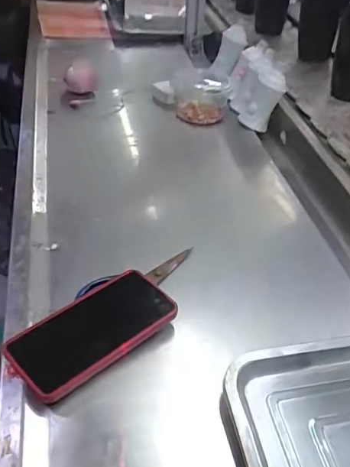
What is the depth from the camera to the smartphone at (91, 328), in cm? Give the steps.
Opposite edges: (23, 382), (157, 287)
Actual span parallel to the image plane ≈ 16.9 cm
Span in pixels = sqrt((157 - 23)^2 + (382 - 287)^2) = 164 px
Focal length ≈ 470 px
Distance from the camera = focal length * actual span / span in pixels = 470 * 16.9 / 164 = 48.4 cm
